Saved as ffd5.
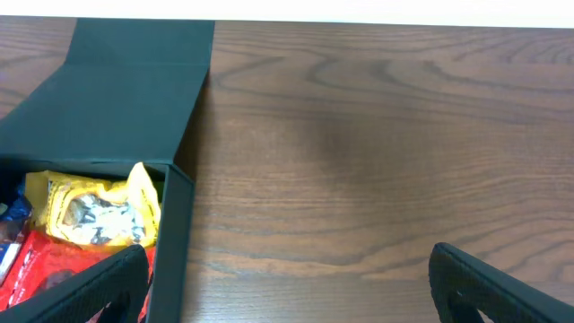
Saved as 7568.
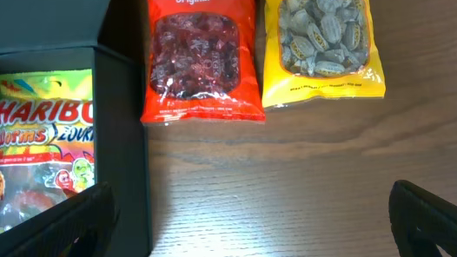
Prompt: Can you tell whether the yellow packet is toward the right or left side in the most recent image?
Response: right

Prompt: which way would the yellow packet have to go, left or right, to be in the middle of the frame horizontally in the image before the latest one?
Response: right

